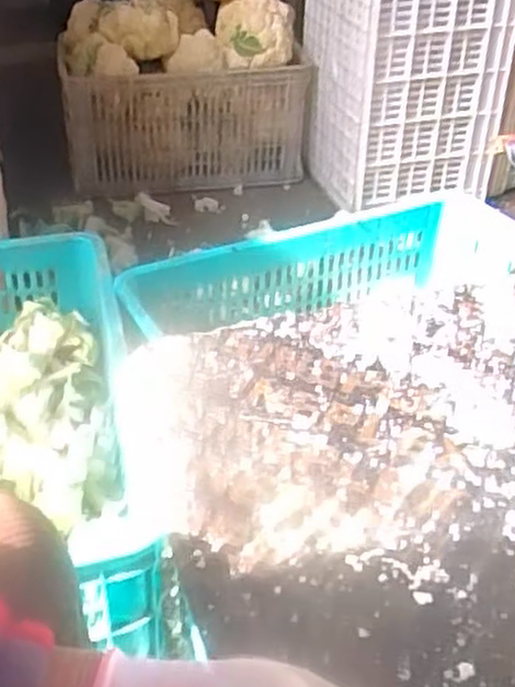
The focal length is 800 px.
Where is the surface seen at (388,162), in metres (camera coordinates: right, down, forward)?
(0.259, -0.362, 1.605)

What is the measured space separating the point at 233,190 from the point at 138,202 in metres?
0.236

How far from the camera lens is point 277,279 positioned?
1.118m

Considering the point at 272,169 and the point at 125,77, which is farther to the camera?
the point at 272,169

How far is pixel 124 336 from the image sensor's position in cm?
91.5

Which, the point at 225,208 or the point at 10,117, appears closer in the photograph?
the point at 225,208

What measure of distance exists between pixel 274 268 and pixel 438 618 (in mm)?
665

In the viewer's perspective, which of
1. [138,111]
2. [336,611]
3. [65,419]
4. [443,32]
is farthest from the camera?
[138,111]

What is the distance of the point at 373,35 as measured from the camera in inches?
58.03

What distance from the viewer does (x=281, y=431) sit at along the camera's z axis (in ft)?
2.069

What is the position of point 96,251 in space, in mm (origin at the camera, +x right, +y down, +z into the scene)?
(-210, -120, 1028)

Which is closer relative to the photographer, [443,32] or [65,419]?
[65,419]

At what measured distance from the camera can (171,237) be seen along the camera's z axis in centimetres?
164.6

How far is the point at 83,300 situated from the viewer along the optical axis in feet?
3.406

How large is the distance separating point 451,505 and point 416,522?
1.16 inches

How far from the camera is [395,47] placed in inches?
58.00

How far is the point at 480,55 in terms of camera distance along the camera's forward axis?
1.530 m

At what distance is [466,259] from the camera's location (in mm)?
1208

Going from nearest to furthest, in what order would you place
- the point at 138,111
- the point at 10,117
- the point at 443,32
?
the point at 443,32 < the point at 138,111 < the point at 10,117

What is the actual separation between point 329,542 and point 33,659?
0.255 m

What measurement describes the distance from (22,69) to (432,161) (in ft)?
3.291

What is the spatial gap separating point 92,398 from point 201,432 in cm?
46.8

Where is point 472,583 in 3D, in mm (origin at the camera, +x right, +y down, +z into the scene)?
(131, 146, 522)
